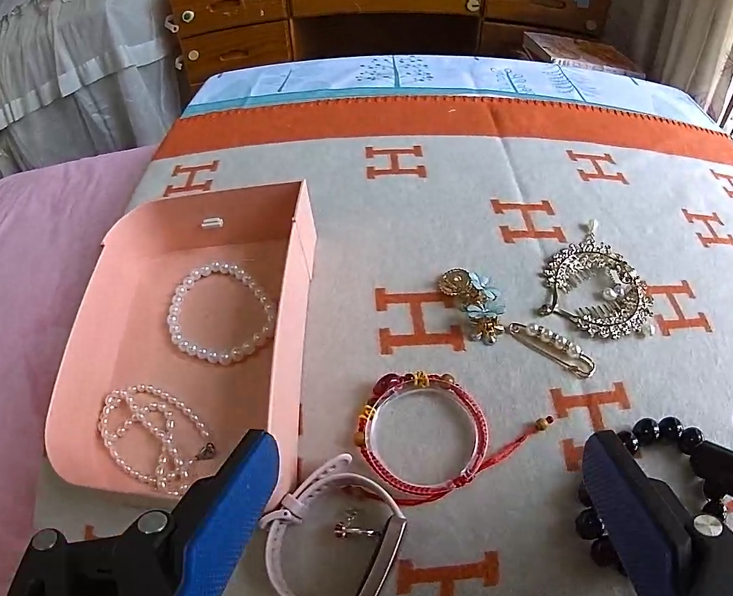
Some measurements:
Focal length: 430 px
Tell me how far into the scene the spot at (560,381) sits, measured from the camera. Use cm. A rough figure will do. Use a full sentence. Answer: The spot at (560,381) lies at roughly 21cm from the camera.
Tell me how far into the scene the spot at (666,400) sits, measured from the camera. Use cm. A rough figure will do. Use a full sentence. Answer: The spot at (666,400) lies at roughly 19cm from the camera.
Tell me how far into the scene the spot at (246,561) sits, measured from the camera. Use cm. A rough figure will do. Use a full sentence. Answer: The spot at (246,561) lies at roughly 17cm from the camera.
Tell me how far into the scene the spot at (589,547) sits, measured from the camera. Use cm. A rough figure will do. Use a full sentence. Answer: The spot at (589,547) lies at roughly 15cm from the camera.
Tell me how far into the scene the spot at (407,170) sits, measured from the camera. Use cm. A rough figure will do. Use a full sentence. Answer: The spot at (407,170) lies at roughly 32cm from the camera.
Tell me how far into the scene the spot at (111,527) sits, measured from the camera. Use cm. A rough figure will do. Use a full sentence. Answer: The spot at (111,527) lies at roughly 18cm from the camera.
